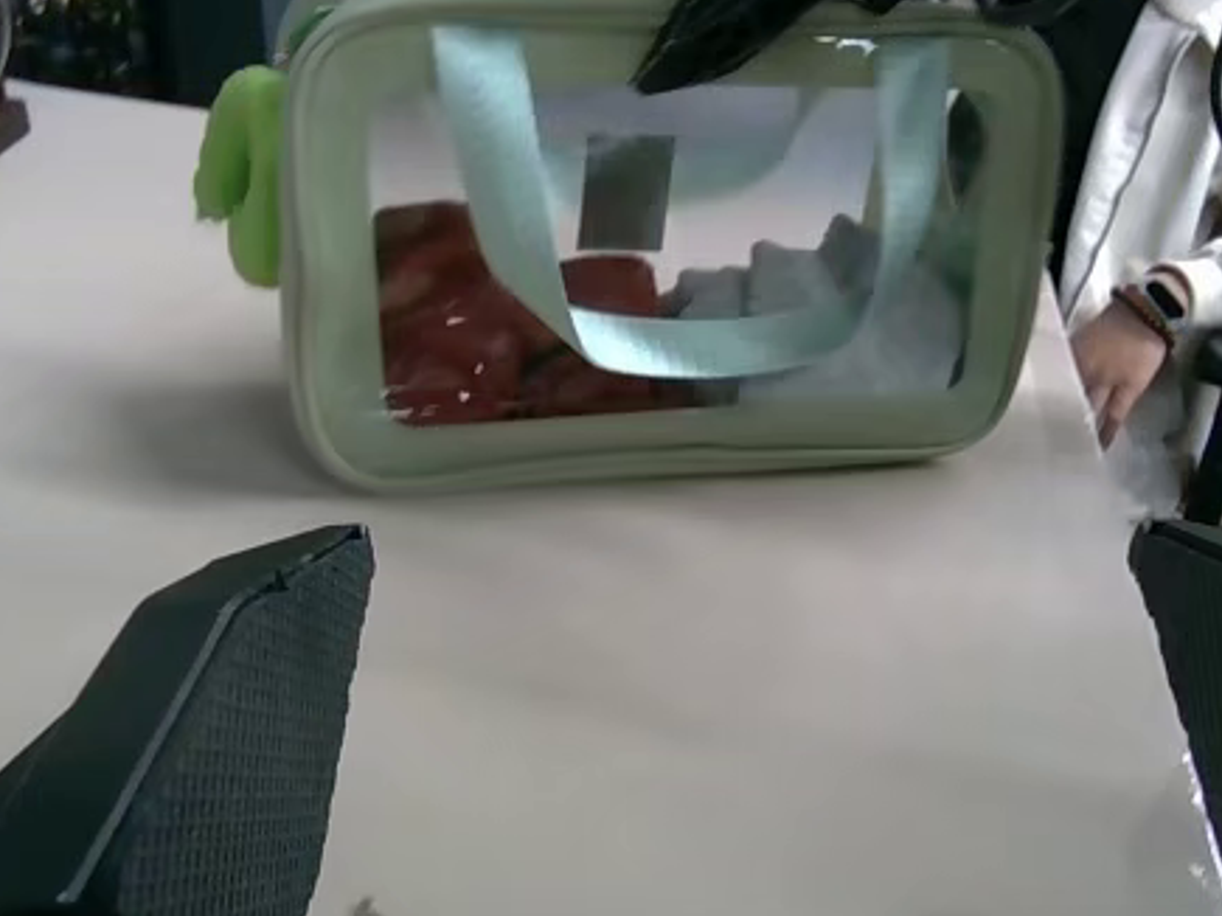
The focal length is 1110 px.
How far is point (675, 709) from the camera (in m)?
0.287
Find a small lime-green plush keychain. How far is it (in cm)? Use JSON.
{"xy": [248, 169], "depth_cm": 35.9}
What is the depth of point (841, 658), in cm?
31.0
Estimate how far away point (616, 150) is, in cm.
33.1
